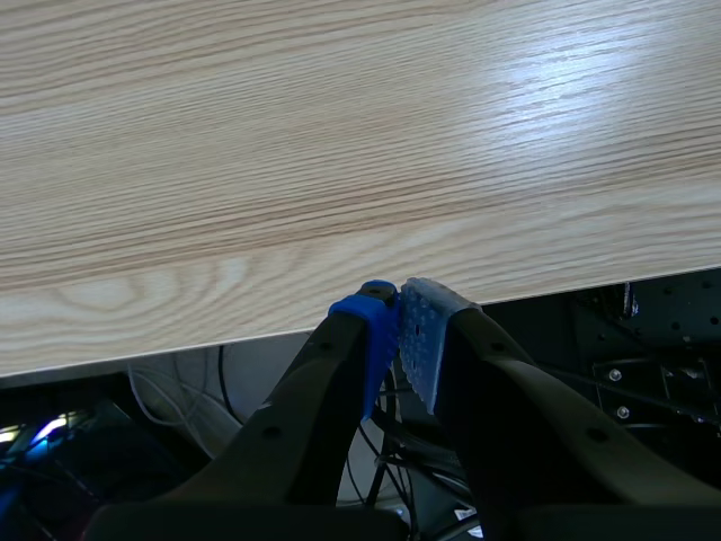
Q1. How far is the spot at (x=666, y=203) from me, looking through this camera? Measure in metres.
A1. Roughly 0.165 metres.

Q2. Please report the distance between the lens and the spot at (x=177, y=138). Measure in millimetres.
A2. Roughly 193 millimetres.

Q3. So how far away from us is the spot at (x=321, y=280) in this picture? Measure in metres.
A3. Roughly 0.177 metres.

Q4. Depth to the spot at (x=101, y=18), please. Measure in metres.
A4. Roughly 0.205 metres.

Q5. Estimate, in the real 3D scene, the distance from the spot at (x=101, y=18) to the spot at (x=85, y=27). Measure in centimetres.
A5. Roughly 0.9 centimetres.

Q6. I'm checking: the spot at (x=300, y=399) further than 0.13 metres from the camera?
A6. No.

